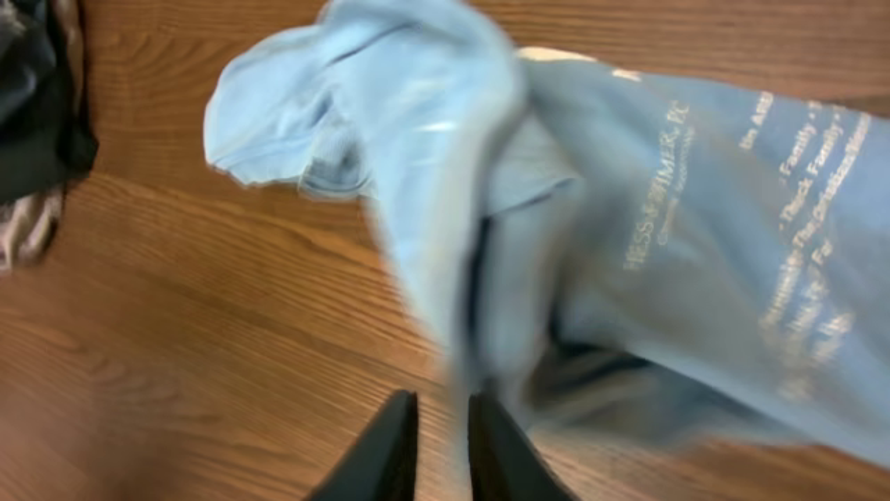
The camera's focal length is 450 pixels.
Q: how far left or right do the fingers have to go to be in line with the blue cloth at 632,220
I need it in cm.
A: 8.8 cm to the right.
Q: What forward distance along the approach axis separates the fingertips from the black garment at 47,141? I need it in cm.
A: 30.2 cm.
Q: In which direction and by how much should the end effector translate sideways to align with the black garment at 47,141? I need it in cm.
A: 33.1 cm to the left.
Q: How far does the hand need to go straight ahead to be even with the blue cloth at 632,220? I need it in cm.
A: 12.5 cm.
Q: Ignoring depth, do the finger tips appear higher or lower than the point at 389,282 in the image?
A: Lower.
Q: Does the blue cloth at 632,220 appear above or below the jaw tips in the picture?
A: Above.
